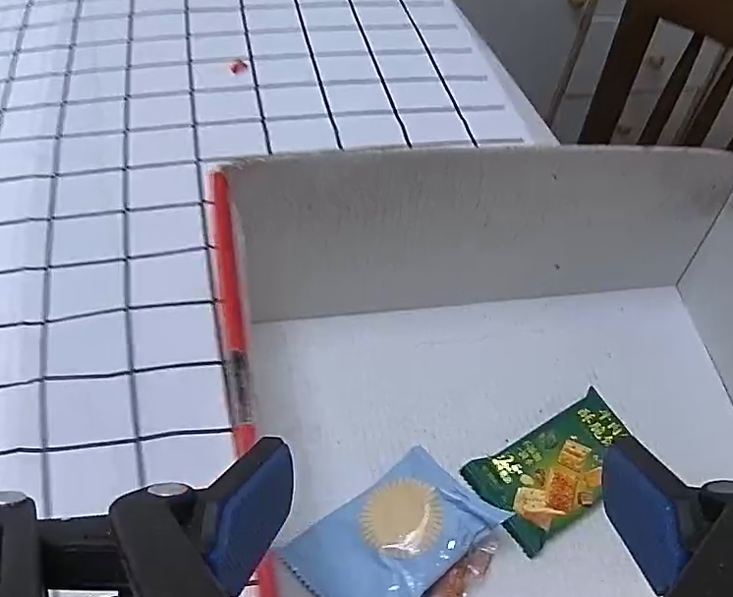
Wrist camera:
Comparing the green cracker packet at 548,471 and the checked worktop at 14,170, the smaller distance from the camera belongs to the green cracker packet.
Comparing pixel 592,137 and the small orange wrapped sweet at 456,588, the smaller distance from the camera belongs to the small orange wrapped sweet at 456,588.
Comparing pixel 663,7 and pixel 140,238, the smaller distance from the camera belongs to pixel 140,238.
Comparing pixel 118,220 and pixel 459,237, the smaller distance from the camera belongs to pixel 459,237.
Comparing pixel 401,360 and pixel 613,91, the smaller distance from the camera belongs to pixel 401,360.
Measured point to point, the small orange wrapped sweet at 456,588 and the green cracker packet at 548,471 are 0.074 m apart.
A straight line from pixel 140,238 to the checked worktop at 14,170 would be 0.114 m long.
